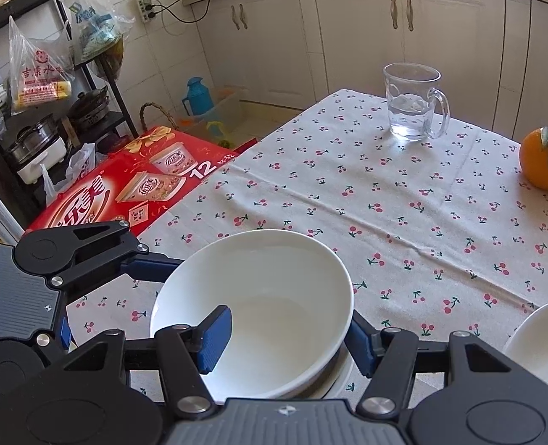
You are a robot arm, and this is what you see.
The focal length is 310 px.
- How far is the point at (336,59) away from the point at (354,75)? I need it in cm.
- 10.6 cm
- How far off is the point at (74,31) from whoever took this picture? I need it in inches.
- 33.1 in
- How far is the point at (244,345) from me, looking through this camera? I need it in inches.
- 6.3 in
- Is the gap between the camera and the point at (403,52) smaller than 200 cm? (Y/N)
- Y
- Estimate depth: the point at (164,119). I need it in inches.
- 64.2 in
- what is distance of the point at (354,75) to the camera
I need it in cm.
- 119.1 cm
